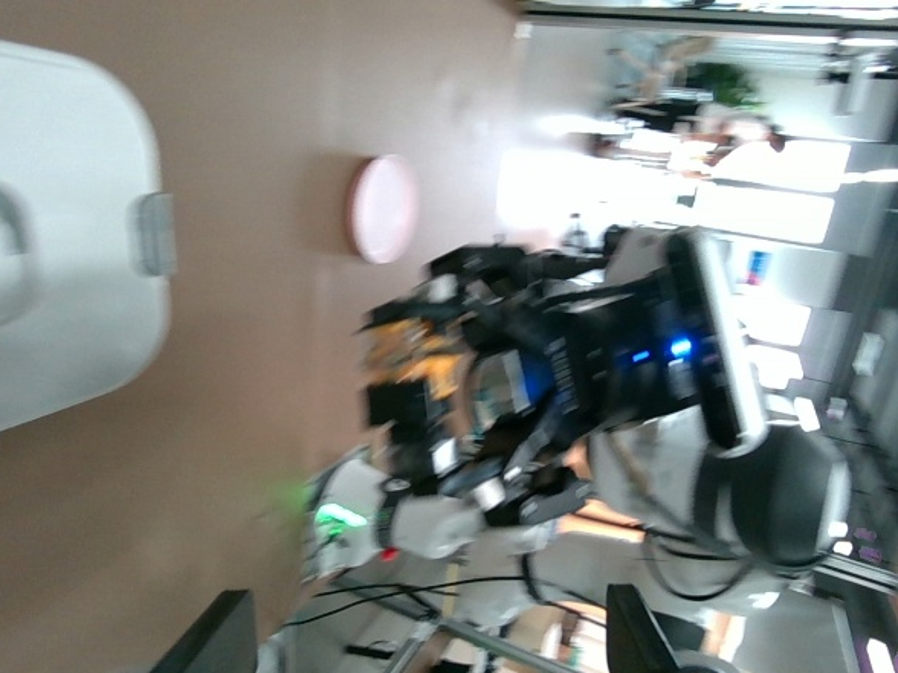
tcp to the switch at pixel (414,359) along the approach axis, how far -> About 17.0 cm
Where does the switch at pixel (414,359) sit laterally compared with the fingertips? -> Left by 2.2 cm
